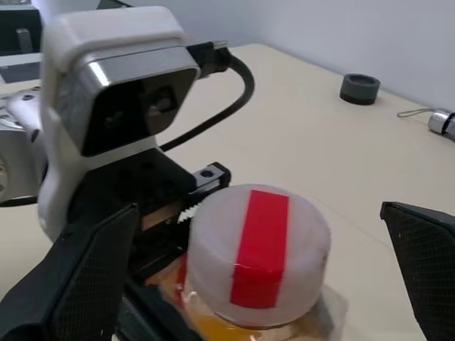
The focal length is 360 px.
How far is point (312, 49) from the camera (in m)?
0.784
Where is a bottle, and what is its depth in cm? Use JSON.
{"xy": [251, 293], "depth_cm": 8.6}
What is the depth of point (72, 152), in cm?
13.4
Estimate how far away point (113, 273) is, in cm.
8.3
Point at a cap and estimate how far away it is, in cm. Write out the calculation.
Pixel: (260, 238)
Edges: (242, 325), (270, 187)
Apparent span = √((270 - 242)² + (325 - 187)²) = 141 px
Physical span ≈ 3.8 cm
Distance from the camera = focal length × physical span / apparent span = 360 × 3.8 / 141 = 9.7 cm
